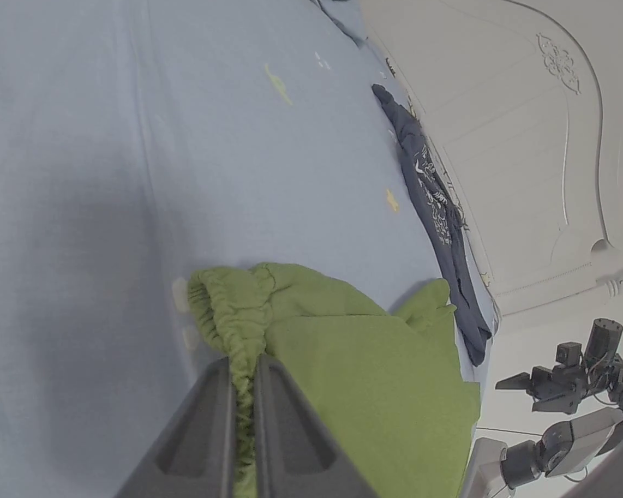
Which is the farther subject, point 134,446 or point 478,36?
point 478,36

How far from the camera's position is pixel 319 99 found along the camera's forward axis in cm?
32.6

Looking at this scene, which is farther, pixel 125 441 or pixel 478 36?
pixel 478 36

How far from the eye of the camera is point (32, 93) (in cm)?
7.7

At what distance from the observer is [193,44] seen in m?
0.18

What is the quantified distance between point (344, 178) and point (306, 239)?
0.392 feet

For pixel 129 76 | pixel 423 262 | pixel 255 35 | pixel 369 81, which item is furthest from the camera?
pixel 369 81

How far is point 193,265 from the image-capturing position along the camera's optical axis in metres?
0.13

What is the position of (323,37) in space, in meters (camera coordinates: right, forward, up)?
(0.044, 0.480, 0.417)

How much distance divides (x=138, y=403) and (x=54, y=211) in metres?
0.09

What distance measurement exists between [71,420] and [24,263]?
6.1 centimetres

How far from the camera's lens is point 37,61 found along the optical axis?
0.257ft

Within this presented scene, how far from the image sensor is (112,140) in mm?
108

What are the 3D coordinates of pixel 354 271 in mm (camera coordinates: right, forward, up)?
(37, 250, -19)

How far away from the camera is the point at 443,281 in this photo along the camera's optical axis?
402mm

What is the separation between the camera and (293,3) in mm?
442

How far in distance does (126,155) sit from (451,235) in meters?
0.71

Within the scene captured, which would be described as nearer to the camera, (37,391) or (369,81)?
(37,391)

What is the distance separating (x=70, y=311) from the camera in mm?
79

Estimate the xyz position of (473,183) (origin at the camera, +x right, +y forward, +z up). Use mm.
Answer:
(556, 911, 206)

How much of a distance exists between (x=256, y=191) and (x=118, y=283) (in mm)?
108

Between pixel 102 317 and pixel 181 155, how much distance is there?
9.6 cm

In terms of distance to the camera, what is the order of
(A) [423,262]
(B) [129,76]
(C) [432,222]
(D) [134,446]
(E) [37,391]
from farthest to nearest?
1. (C) [432,222]
2. (A) [423,262]
3. (B) [129,76]
4. (D) [134,446]
5. (E) [37,391]
